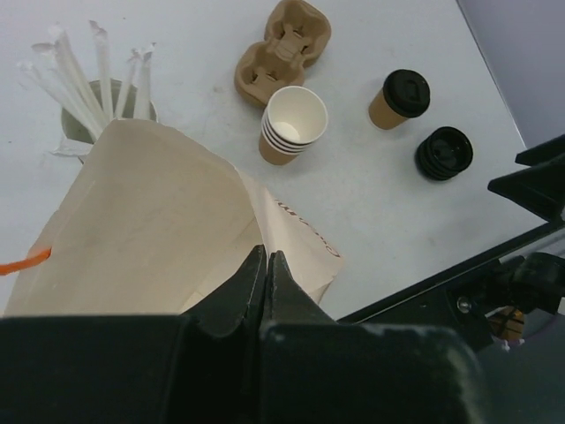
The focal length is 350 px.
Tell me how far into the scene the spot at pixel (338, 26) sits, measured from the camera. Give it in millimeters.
699 mm
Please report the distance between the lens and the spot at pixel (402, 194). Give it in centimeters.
65.4 cm
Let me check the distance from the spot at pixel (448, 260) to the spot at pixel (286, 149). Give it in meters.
0.384 m
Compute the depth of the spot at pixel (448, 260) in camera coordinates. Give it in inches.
25.6 in
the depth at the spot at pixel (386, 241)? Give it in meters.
0.625 m
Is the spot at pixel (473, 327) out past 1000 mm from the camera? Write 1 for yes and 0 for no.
0
